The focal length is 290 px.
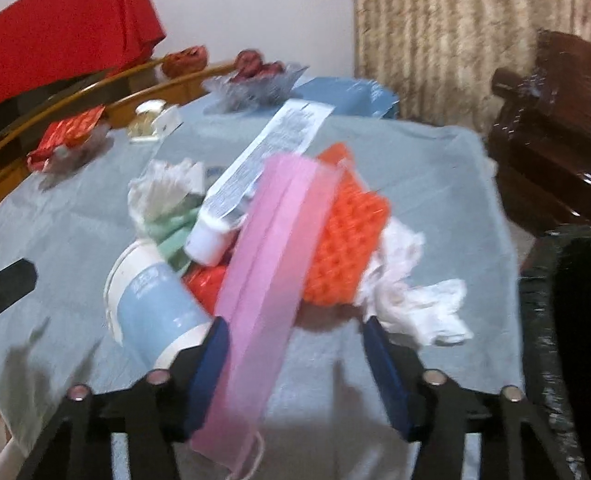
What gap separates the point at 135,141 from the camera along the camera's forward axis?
57.2cm

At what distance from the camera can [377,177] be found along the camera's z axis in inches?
12.57

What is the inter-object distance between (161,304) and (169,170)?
0.291 feet

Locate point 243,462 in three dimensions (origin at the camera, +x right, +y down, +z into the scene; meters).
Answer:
(-0.028, 0.115, 0.112)

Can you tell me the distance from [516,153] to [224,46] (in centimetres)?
172.2

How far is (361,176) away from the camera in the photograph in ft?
1.06

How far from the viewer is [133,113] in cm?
104.8

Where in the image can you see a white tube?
(258,158)

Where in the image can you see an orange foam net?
[344, 237]

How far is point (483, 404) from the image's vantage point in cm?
6.1

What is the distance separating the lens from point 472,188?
0.832 ft

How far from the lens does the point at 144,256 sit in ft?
0.49

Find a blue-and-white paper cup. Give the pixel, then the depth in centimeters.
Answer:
(152,302), 13.6 centimeters

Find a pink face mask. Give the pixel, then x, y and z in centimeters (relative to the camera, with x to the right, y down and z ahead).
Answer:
(267, 256), at (-1.3, 0.8, 13.6)

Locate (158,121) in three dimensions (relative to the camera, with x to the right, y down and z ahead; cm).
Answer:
(-29.5, -26.0, 52.7)

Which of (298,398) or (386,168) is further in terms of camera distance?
(386,168)

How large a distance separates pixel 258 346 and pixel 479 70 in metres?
2.12

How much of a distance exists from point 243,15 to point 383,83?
4.082ft

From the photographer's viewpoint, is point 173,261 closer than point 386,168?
Yes

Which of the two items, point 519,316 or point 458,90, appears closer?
point 519,316

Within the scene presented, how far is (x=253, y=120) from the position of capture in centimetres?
48.4
